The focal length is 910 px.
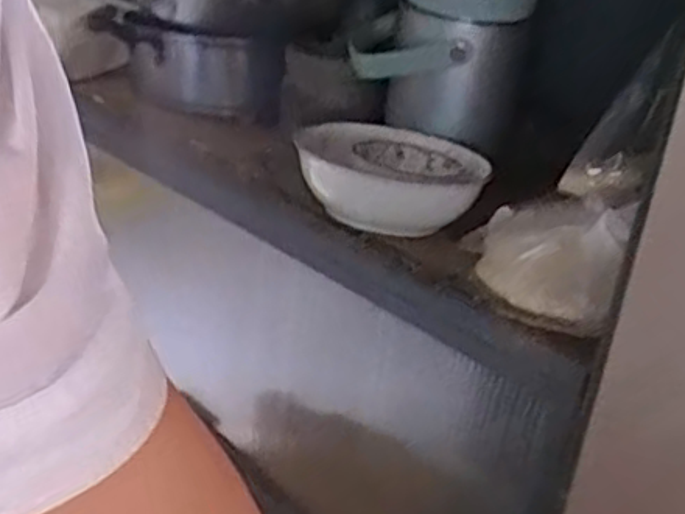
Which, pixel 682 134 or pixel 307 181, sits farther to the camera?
pixel 307 181

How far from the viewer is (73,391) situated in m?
0.26

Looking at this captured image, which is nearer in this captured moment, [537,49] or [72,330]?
[72,330]

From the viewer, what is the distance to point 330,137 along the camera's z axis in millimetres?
834

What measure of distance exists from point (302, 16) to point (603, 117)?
0.45m

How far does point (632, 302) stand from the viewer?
19.34 inches

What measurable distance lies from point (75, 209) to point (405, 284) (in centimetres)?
49.0

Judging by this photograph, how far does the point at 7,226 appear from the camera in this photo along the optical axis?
0.24 metres

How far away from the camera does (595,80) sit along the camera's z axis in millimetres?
795

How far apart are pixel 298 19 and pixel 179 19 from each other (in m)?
0.16

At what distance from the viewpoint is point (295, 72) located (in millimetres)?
959

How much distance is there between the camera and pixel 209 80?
102.1 centimetres

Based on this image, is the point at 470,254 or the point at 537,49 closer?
the point at 470,254

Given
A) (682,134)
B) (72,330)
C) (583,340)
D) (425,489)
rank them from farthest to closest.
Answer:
(425,489) → (583,340) → (682,134) → (72,330)

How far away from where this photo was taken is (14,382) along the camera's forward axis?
9.54 inches

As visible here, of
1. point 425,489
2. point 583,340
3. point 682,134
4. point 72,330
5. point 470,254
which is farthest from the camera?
point 425,489

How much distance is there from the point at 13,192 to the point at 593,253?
0.50 meters

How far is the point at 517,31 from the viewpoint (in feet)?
3.05

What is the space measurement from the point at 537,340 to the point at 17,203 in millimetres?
467

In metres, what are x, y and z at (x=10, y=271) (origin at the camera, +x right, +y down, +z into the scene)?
(-0.089, 0.004, 0.242)

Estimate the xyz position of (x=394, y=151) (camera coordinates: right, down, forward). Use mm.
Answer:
(49, -99, 868)

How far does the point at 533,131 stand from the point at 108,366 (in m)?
0.67

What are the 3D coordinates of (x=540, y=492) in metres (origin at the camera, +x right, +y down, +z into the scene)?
(0.146, 0.173, 0.672)
